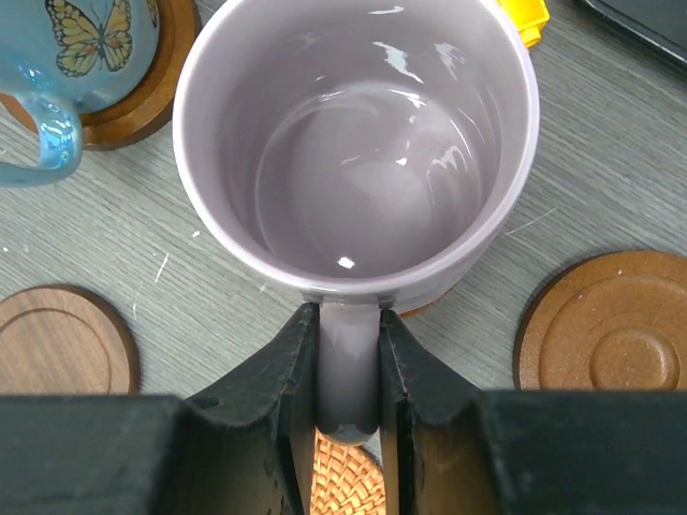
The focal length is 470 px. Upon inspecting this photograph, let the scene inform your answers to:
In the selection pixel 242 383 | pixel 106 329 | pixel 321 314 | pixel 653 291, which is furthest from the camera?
pixel 106 329

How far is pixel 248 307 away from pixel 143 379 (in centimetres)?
6.6

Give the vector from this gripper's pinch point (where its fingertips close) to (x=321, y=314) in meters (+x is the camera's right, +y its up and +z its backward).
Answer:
(-0.007, 0.005, 0.024)

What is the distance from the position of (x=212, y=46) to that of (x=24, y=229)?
18.7 cm

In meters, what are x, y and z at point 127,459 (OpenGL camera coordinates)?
(-0.016, -0.015, -0.034)

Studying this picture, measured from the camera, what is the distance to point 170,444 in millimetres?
37

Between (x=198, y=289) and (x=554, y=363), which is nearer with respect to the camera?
(x=554, y=363)

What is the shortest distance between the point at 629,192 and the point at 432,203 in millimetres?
127

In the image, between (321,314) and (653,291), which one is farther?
(653,291)

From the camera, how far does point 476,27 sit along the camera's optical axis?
0.119 m

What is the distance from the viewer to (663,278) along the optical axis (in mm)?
207

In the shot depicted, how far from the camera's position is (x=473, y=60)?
0.420 ft

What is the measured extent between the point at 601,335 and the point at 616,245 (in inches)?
1.75

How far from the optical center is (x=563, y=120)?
0.222 m

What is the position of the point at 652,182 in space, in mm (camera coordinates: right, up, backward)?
(149, 36, -218)

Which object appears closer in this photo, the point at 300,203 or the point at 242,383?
the point at 242,383

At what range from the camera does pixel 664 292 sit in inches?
8.15

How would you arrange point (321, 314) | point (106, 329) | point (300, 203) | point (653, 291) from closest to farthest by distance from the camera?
point (321, 314) → point (300, 203) → point (653, 291) → point (106, 329)

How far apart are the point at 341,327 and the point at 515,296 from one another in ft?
0.430

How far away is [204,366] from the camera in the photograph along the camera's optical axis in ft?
0.771

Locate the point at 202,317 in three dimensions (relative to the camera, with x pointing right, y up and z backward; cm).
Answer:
(-7.1, -3.0, -23.6)

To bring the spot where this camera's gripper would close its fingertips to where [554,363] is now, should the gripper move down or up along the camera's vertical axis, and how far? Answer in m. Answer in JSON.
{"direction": "down", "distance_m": 0.029}

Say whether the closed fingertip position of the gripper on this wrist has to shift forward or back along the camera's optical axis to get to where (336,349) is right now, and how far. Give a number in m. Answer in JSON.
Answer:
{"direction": "back", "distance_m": 0.028}

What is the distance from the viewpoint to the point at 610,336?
0.212 metres

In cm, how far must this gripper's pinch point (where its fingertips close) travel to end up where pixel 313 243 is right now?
2.9

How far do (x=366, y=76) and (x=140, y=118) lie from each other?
13.1cm

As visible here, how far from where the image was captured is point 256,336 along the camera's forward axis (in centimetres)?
23.3
